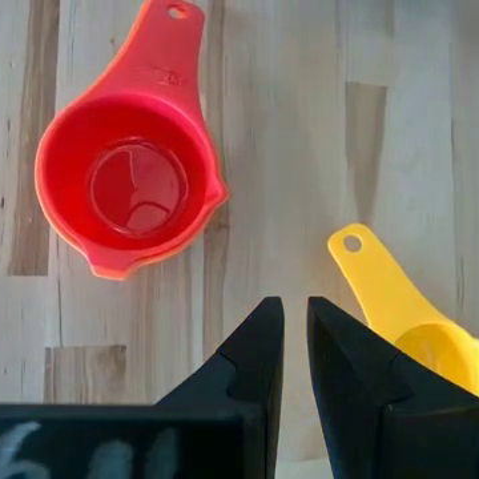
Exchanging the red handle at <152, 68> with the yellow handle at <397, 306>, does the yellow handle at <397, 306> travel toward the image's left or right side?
left

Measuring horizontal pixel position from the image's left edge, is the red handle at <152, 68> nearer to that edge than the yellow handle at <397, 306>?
yes

